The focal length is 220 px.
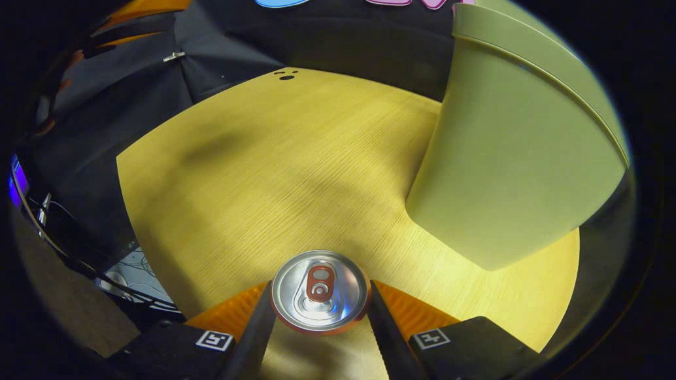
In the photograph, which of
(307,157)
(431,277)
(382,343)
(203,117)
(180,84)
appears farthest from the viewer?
(180,84)

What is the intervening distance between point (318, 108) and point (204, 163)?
27.4 centimetres

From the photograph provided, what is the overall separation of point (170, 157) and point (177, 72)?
1.830 feet

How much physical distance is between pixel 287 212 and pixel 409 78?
1.742 feet

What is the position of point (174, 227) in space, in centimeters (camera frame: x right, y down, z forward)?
(-22.8, 5.8, 22.5)

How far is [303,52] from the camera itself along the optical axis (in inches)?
22.82

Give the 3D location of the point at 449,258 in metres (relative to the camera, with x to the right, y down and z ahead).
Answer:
(0.136, 0.090, 0.213)

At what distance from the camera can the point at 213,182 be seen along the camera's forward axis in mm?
283

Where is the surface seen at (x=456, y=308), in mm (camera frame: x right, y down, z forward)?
(136, 145, 168)

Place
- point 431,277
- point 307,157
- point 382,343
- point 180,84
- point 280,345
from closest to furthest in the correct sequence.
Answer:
point 382,343
point 280,345
point 431,277
point 307,157
point 180,84

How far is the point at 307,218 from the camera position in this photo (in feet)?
0.814

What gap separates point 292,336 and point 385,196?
22.0 cm

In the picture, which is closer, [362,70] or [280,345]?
[280,345]

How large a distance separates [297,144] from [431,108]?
0.373 meters

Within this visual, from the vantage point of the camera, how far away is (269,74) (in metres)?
0.660

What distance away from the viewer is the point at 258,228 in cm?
23.5

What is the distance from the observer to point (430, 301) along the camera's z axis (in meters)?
0.178

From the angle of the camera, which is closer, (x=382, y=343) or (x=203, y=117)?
(x=382, y=343)

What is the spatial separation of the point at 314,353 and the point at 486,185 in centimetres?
23.0

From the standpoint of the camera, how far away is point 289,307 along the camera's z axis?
10.5cm

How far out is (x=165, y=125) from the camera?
0.428 metres

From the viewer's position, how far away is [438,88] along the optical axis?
1.529 ft

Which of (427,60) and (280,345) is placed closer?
(280,345)
